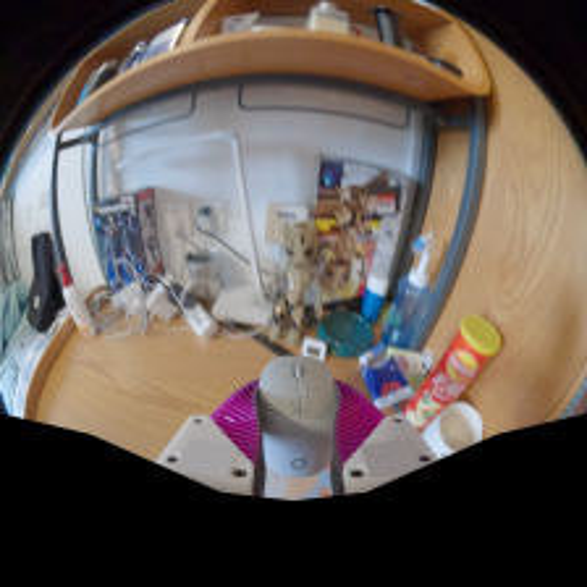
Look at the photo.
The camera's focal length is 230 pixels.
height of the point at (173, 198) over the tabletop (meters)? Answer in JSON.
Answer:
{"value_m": 0.263}
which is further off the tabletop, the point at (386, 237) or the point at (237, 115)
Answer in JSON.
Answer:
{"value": "point at (237, 115)"}
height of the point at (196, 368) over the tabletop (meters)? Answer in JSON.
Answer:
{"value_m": 0.000}
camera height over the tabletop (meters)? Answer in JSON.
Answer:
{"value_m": 0.353}
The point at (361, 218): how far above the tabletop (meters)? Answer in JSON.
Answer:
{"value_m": 0.246}
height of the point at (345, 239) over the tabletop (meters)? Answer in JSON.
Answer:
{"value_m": 0.196}
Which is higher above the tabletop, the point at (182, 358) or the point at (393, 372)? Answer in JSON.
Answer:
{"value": "point at (393, 372)"}
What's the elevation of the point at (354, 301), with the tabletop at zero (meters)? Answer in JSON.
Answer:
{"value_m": 0.041}
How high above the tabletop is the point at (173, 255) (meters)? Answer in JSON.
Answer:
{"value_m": 0.103}
